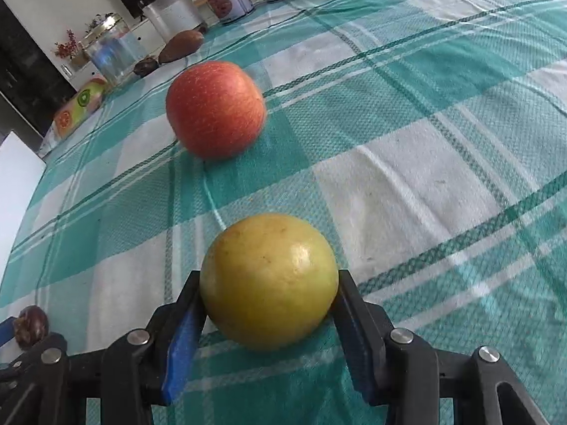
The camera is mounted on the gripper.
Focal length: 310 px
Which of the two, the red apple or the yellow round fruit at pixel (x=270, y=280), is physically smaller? The yellow round fruit
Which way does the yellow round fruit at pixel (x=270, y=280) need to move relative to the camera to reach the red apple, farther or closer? Farther
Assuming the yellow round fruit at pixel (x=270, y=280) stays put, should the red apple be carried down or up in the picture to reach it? Down
